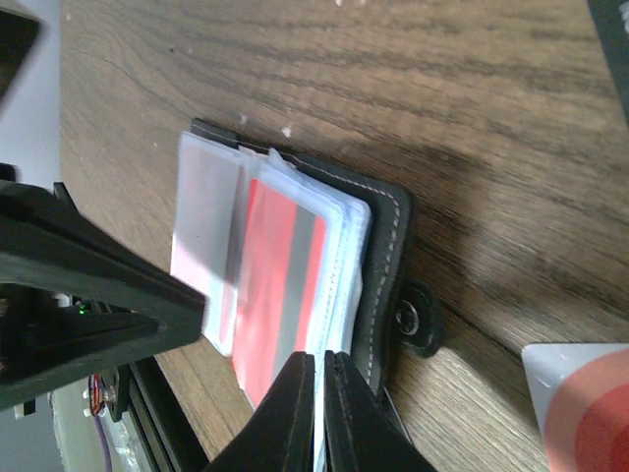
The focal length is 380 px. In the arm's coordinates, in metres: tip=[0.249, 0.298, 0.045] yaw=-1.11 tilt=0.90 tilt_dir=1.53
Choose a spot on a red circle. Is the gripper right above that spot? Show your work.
Red circle: at (580, 403)
Where the gripper would land: (380, 352)
Gap right in the image ≈ 0.047 m
Gap up in the image ≈ -0.001 m
Image right, in the arm's axes = (cos(yaw), sin(yaw)) = (cos(-1.11), sin(-1.11)) = (0.445, -0.896)
Image up, in the arm's axes = (-sin(yaw), cos(yaw)) = (0.896, 0.445)
Move = gap right × image right + gap up × image up = 0.047 × (0.445, -0.896) + (-0.001) × (0.896, 0.445) = (0.020, -0.043) m
Target = tip + move = (0.249, 0.298) + (0.020, -0.043) = (0.269, 0.255) m
Distance to move = √(0.020² + (-0.043)²) = 0.047 m
Lined up (within 0.02 m)? 0.047 ≥ 0.02, so no
